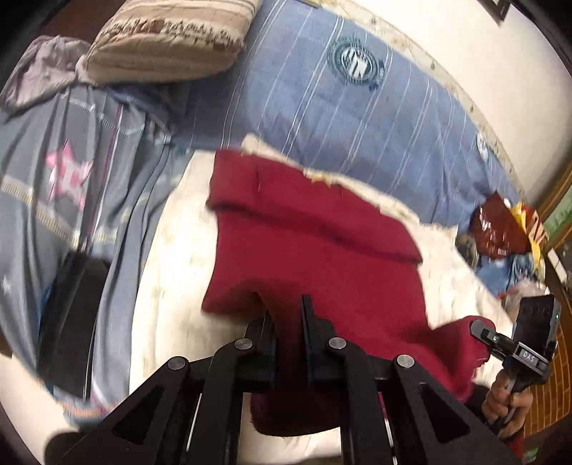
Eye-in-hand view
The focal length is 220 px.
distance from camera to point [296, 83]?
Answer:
about 40.7 cm
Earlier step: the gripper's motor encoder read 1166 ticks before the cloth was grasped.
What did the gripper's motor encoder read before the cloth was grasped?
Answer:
The motor encoder read 1166 ticks.
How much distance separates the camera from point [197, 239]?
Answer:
about 25.6 cm
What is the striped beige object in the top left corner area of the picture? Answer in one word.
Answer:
Pillow
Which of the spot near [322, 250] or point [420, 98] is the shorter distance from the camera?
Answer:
the spot near [322, 250]
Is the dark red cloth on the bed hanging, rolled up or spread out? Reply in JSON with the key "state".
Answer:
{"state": "spread out"}
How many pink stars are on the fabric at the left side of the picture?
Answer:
Just one
